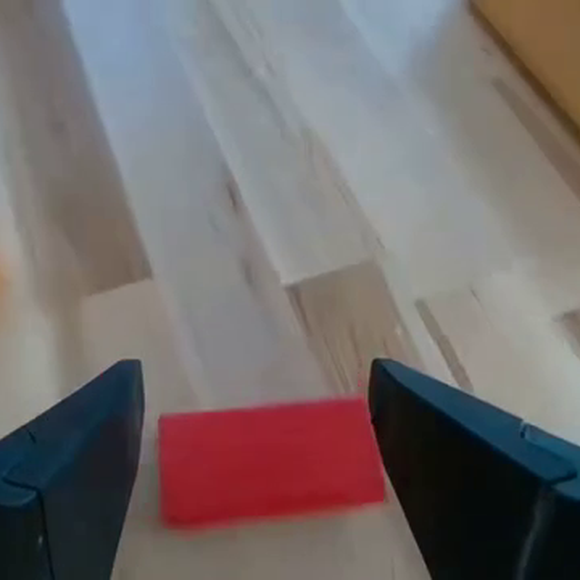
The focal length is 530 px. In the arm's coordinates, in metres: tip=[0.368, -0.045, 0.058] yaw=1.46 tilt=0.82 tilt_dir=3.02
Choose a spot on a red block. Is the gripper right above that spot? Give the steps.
Red block: at (284, 459)
Spot straight below the gripper: (249, 429)
Gap right in the picture ≈ 0.009 m
Gap up in the picture ≈ -0.008 m
Picture right, in the arm's axes = (cos(yaw), sin(yaw)) = (cos(1.46), sin(1.46)) = (0.111, 0.994)
Picture up, in the arm's axes = (-sin(yaw), cos(yaw)) = (-0.994, 0.111)
Move = gap right × picture right + gap up × picture up = 0.009 × (0.111, 0.994) + (-0.008) × (-0.994, 0.111) = (0.009, 0.008) m
Target = tip + move = (0.368, -0.045) + (0.009, 0.008) = (0.377, -0.037) m
Length of the move = √(0.009² + 0.008²) = 0.012 m
Lined up (within 0.02 m)? 0.012 < 0.02, so yes
